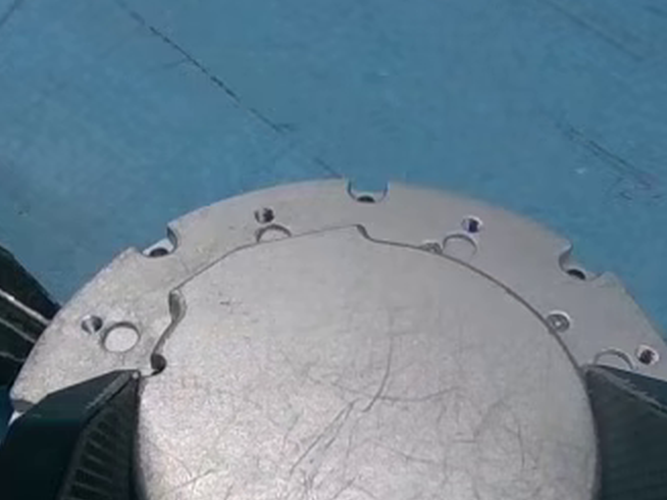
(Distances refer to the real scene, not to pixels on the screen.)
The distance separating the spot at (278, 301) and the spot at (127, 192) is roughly 0.080 meters.
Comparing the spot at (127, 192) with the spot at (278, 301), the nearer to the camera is the spot at (278, 301).
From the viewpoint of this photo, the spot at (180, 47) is 0.205 meters away.
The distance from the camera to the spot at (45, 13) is 0.206 meters.
